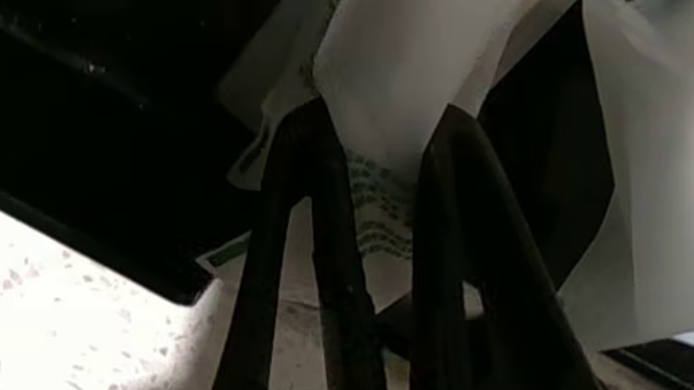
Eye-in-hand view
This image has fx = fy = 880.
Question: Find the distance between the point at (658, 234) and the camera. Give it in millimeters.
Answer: 132 millimeters

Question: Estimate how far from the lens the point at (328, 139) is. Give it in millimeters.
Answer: 130 millimeters

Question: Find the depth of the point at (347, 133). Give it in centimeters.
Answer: 13.8 centimeters

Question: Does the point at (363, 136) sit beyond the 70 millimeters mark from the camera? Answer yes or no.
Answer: Yes

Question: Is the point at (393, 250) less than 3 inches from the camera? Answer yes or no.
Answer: No

